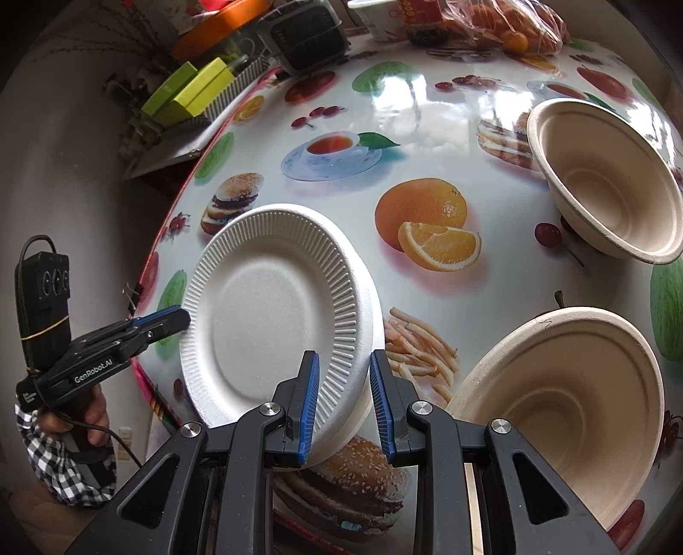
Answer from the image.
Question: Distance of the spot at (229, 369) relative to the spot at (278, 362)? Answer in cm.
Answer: Approx. 5 cm

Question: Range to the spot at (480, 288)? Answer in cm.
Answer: Approx. 14 cm

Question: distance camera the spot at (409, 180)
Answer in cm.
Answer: Approx. 18 cm

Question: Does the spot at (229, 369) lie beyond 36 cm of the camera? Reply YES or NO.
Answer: NO

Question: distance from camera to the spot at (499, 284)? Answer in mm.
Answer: Approx. 135 mm

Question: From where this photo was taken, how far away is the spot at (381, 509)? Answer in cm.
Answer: Approx. 12 cm

